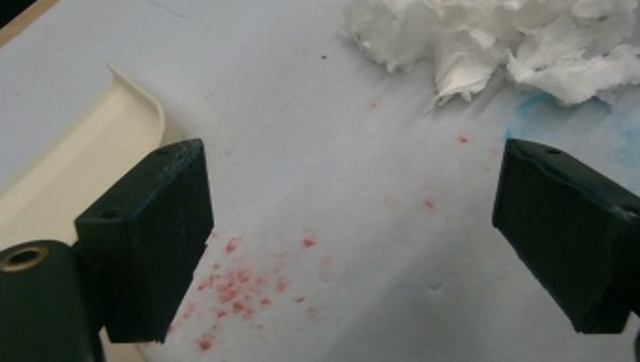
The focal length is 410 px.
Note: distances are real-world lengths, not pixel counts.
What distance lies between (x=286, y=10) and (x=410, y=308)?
178 mm

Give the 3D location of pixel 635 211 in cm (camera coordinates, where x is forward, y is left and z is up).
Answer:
(6.8, -5.5, -0.5)

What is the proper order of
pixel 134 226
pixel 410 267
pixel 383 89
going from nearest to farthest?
pixel 134 226, pixel 410 267, pixel 383 89

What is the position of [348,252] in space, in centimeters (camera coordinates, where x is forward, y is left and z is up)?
(14.3, -1.0, -2.5)

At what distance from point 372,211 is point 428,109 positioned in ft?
0.161

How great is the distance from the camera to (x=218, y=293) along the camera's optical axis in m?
0.151

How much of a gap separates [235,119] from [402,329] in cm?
12.4

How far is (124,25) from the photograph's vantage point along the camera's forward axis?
286mm

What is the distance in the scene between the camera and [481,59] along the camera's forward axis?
158 mm

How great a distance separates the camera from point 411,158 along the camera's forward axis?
0.154 m

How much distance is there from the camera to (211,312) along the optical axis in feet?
0.487

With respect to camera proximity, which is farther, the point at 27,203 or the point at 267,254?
the point at 27,203

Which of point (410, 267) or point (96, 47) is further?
point (96, 47)

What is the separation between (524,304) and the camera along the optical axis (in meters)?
0.116

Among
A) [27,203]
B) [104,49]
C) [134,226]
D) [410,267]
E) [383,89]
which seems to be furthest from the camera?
[104,49]

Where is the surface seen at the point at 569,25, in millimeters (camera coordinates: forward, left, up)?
(148, -92, 57)

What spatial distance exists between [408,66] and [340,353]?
0.395ft

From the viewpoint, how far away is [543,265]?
3.42 inches

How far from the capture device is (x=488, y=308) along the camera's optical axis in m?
0.119

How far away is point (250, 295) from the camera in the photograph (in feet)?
0.481

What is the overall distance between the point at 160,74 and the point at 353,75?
0.120 meters

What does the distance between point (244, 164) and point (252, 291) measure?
0.059 m
